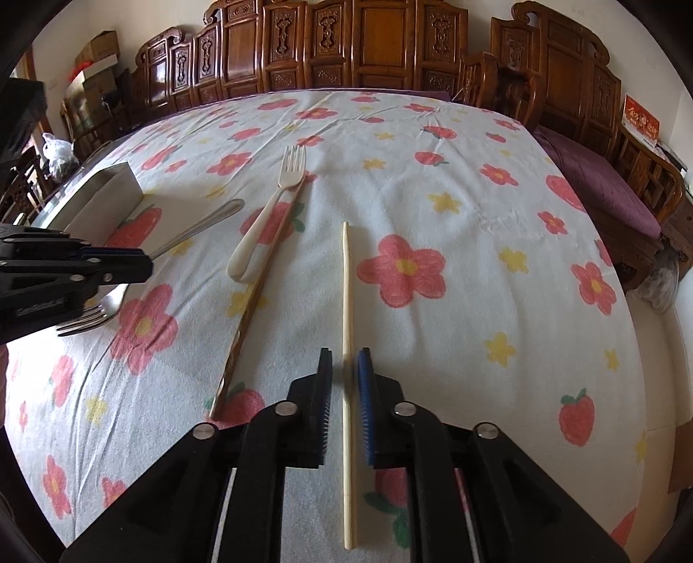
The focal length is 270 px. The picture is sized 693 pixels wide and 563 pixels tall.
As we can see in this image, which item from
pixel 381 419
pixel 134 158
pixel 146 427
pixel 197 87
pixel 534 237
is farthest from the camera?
pixel 197 87

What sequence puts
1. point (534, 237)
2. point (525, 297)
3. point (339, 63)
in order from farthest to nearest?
point (339, 63), point (534, 237), point (525, 297)

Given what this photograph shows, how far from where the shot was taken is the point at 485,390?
0.379ft

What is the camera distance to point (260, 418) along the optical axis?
0.240ft

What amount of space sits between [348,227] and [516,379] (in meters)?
0.147

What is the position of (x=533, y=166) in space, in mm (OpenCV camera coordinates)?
(248, -165, 256)

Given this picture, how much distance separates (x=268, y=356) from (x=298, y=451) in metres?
0.074

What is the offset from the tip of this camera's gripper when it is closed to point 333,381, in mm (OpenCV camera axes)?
(-7, 7, -5)

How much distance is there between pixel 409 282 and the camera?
6.13 inches

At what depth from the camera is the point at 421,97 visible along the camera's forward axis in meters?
0.419

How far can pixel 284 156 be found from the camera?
10.22 inches

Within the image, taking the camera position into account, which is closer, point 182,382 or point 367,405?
point 367,405

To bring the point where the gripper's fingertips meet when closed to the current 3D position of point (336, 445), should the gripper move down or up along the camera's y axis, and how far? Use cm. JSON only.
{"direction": "down", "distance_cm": 3.3}

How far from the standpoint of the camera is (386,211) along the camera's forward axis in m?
0.195

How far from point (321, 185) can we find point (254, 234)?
0.078 metres

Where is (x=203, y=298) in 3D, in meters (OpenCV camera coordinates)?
(-0.092, 0.004, 0.156)

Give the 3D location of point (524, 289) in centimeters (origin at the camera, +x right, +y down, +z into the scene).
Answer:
(11.9, -0.2, 14.9)

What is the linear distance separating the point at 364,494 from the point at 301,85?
4.441 feet

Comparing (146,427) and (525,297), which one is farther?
(525,297)

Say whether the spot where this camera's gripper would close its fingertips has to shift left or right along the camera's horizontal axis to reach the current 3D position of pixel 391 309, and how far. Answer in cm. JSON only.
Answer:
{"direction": "right", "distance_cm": 2.5}

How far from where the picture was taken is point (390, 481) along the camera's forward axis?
0.312 ft

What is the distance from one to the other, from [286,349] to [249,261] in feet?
0.233

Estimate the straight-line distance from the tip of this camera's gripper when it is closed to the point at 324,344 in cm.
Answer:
1.7

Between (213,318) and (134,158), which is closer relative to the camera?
(213,318)

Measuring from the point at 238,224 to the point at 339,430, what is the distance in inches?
6.56

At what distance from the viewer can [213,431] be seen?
65 millimetres

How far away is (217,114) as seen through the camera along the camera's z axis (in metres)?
0.440
